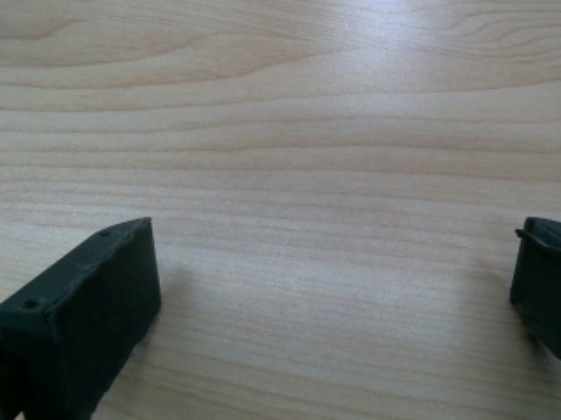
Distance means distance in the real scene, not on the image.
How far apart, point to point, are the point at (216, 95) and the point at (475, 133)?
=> 8.7cm.
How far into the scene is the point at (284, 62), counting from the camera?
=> 13.8cm.
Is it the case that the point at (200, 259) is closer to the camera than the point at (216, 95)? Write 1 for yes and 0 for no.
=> 1
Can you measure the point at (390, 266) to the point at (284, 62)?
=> 8.3cm.
